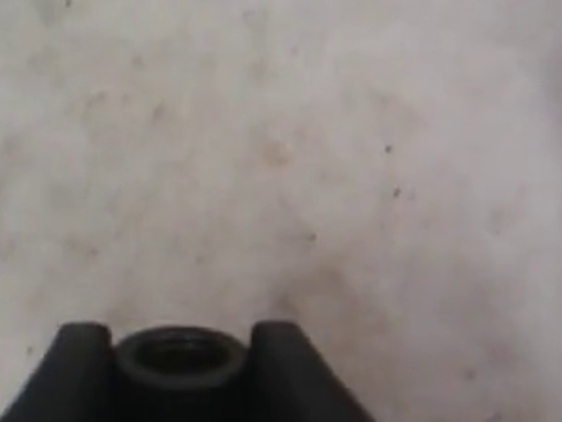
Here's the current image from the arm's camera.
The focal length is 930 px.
Query: Estimate the distance from the camera to the spot at (284, 148). (Unit: cm) Just the number.
Result: 17
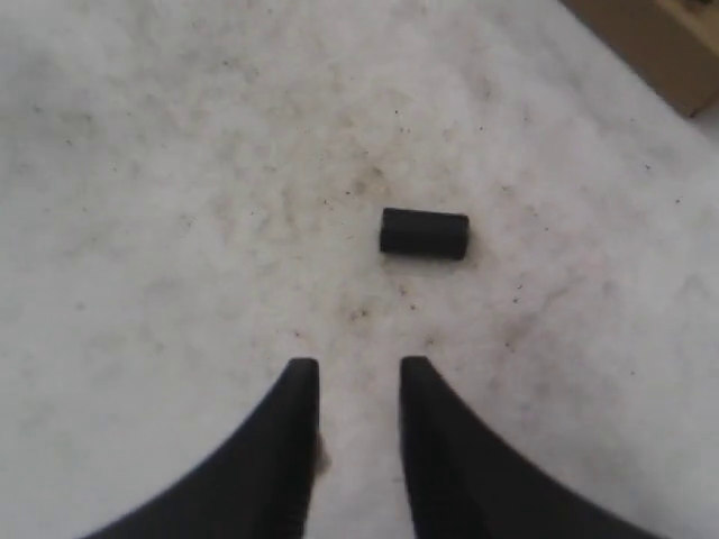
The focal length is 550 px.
Query: Estimate the distance from the camera to the spot at (264, 343). (Unit: cm) Just the number.
Result: 23
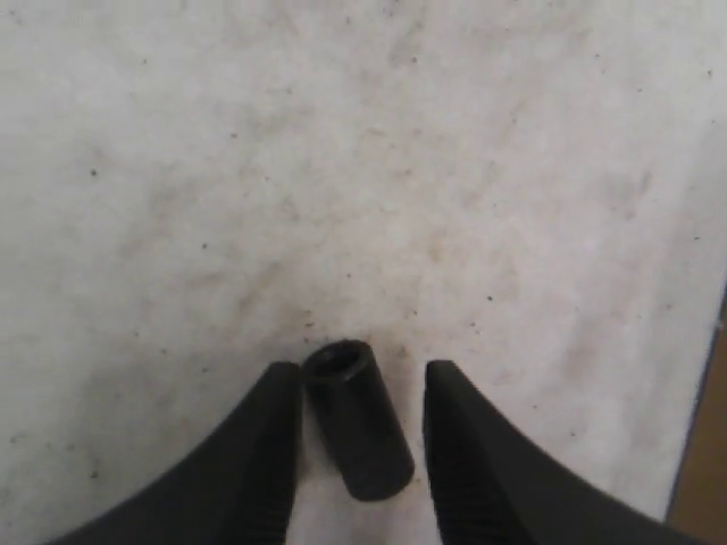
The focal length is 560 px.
Query: Estimate the distance from the camera to the spot at (467, 279). (Unit: cm) Just the number.
Result: 15
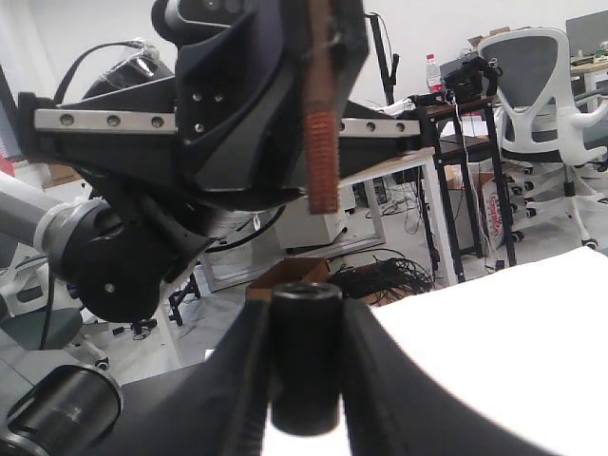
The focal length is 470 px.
Query: Estimate the distance from the camera to the spot at (420, 136). (Unit: cm) Just the number.
Result: 22
